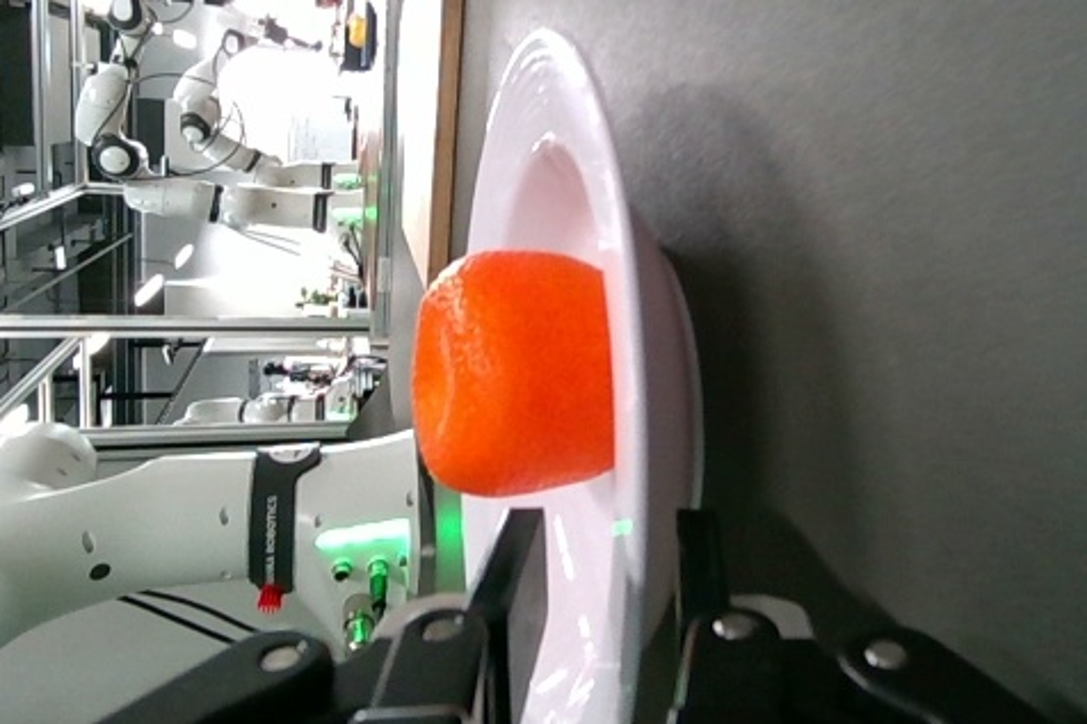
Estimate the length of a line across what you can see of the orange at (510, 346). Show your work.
Real size ≈ 6.0 cm
Opposite edges: (505, 253), (518, 492)
Apparent size = √((518 − 505)² + (492 − 253)²) = 239 px
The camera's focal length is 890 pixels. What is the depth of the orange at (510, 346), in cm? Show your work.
Distance from the camera = focal length × real size ÷ apparent size = 890 × 6.0 ÷ 239 = 22.3 cm
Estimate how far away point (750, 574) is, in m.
0.19
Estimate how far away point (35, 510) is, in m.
0.67
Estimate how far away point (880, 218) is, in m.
0.15
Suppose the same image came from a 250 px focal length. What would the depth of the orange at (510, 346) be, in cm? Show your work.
Distance from the camera = focal length × real size ÷ apparent size = 250 × 6.0 ÷ 239 = 6.3 cm
